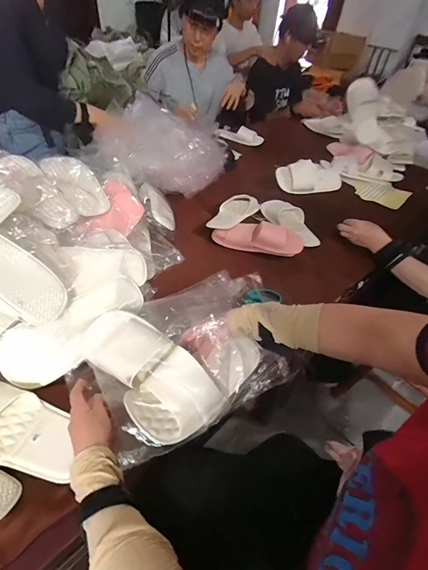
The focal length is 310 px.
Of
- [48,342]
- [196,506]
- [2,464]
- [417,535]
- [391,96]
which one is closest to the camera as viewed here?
[417,535]

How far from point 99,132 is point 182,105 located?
53.7 centimetres

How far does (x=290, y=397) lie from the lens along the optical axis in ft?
4.431

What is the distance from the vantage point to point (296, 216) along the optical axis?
98.5 cm

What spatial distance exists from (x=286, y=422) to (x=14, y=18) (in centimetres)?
168.4

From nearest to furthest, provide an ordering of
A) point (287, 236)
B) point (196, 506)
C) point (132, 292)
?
point (196, 506) < point (132, 292) < point (287, 236)

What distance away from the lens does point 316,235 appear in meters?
0.920

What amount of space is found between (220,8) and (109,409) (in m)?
1.406

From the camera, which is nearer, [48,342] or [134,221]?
[48,342]

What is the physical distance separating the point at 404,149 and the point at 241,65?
113.4 centimetres

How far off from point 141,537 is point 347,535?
0.637ft

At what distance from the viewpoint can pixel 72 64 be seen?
1076mm

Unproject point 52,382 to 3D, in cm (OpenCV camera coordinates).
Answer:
(-28.3, 17.2, 54.2)

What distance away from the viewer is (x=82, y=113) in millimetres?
1026

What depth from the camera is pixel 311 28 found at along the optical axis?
1708mm

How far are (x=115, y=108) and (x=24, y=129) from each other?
33.2 cm

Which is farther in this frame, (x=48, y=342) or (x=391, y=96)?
(x=391, y=96)

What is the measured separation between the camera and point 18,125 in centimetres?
104.1

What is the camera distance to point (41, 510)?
1.372 ft

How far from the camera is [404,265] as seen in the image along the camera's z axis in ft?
2.734

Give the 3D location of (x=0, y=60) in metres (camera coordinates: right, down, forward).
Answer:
(-0.653, -0.686, 0.947)

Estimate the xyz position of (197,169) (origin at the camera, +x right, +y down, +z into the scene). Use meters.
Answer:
(-0.055, -0.399, 1.071)

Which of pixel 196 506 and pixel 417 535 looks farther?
pixel 196 506
